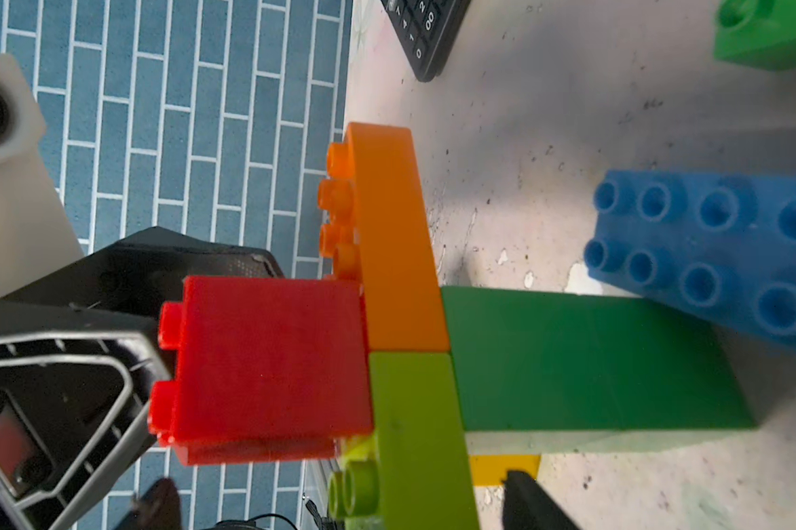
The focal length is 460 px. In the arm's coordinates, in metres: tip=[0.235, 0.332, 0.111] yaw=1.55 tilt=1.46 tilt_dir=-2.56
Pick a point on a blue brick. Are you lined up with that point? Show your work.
Blue brick: at (773, 266)
Going straight down, the gripper lands at: (738, 498)
Offset right in the picture: about 0.040 m
Offset up in the picture: about 0.039 m
Picture right, in the arm's axes = (cos(yaw), sin(yaw)) = (cos(1.55), sin(1.55)) = (0.021, 1.000)
Picture up, in the arm's axes = (-sin(yaw), cos(yaw)) = (-1.000, 0.021)
Move = offset right * picture right + offset up * picture up = 0.040 * (0.021, 1.000) + 0.039 * (-1.000, 0.021) = (-0.038, 0.041) m
New position = tip + move = (0.235, 0.332) + (-0.038, 0.041) = (0.197, 0.373) m
Distance to move = sqrt((-0.038)^2 + 0.041^2) = 0.056 m
Lined up (within 0.02 m)? 0.056 >= 0.02, so no
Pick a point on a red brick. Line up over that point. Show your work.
Red brick: at (265, 367)
Going straight down, the gripper lands at: (738, 498)
Offset right in the picture: about 0.010 m (measured in the arm's xy plane; from this camera angle, the point appears left of the landing spot)
Offset up in the picture: about 0.021 m
Picture right, in the arm's axes = (cos(yaw), sin(yaw)) = (cos(1.55), sin(1.55)) = (0.021, 1.000)
Picture up, in the arm's axes = (-sin(yaw), cos(yaw)) = (-1.000, 0.021)
Move = offset right * picture right + offset up * picture up = 0.010 * (0.021, 1.000) + 0.021 * (-1.000, 0.021) = (-0.021, 0.010) m
New position = tip + move = (0.235, 0.332) + (-0.021, 0.010) = (0.214, 0.342) m
Distance to move = sqrt((-0.021)^2 + 0.010^2) = 0.023 m
Lined up before moving (within 0.02 m)? 0.023 >= 0.02, so no
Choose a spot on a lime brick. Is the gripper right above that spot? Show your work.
Lime brick: at (414, 444)
Going straight down, the gripper lands at: (738, 498)
Offset right in the picture: about 0.013 m (measured in the arm's xy plane; from this camera angle, the point appears left of the landing spot)
Offset up in the picture: about 0.008 m
Picture right, in the arm's axes = (cos(yaw), sin(yaw)) = (cos(1.55), sin(1.55)) = (0.021, 1.000)
Picture up, in the arm's axes = (-sin(yaw), cos(yaw)) = (-1.000, 0.021)
Move = offset right * picture right + offset up * picture up = 0.013 * (0.021, 1.000) + 0.008 * (-1.000, 0.021) = (-0.008, 0.013) m
New position = tip + move = (0.235, 0.332) + (-0.008, 0.013) = (0.227, 0.345) m
Distance to move = sqrt((-0.008)^2 + 0.013^2) = 0.015 m
Lined up (within 0.02 m)? 0.015 < 0.02, so yes
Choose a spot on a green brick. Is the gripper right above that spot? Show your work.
Green brick: at (590, 367)
Going straight down, the gripper lands at: (738, 498)
Offset right in the picture: about 0.010 m (measured in the arm's xy plane; from this camera angle, the point appears left of the landing spot)
Offset up in the picture: about 0.025 m
Picture right, in the arm's axes = (cos(yaw), sin(yaw)) = (cos(1.55), sin(1.55)) = (0.021, 1.000)
Picture up, in the arm's axes = (-sin(yaw), cos(yaw)) = (-1.000, 0.021)
Move = offset right * picture right + offset up * picture up = 0.010 * (0.021, 1.000) + 0.025 * (-1.000, 0.021) = (-0.025, 0.011) m
New position = tip + move = (0.235, 0.332) + (-0.025, 0.011) = (0.210, 0.343) m
Distance to move = sqrt((-0.025)^2 + 0.011^2) = 0.027 m
Lined up (within 0.02 m)? 0.027 >= 0.02, so no
